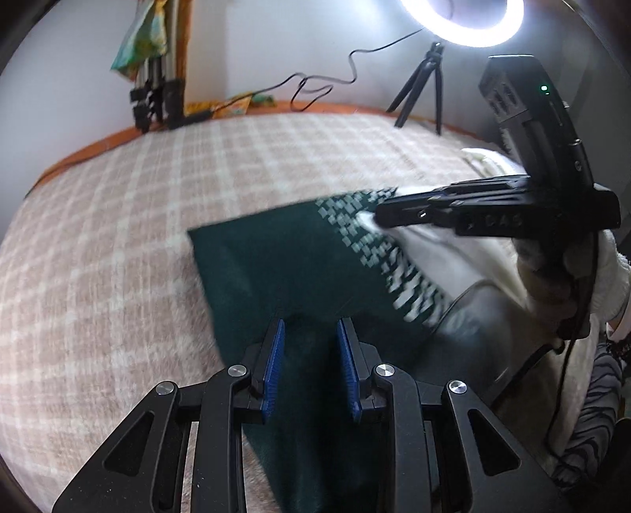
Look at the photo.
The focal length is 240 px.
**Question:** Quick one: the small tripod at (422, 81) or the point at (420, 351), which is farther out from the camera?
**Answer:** the small tripod at (422, 81)

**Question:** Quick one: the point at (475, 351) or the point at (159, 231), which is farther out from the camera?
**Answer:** the point at (159, 231)

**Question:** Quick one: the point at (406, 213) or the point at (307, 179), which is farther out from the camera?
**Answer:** the point at (307, 179)

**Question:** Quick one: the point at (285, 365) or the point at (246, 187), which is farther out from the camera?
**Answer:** the point at (246, 187)

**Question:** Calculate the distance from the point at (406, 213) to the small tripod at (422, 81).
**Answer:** approx. 355 millimeters

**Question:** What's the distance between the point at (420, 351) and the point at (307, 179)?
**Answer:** approx. 169 millimeters

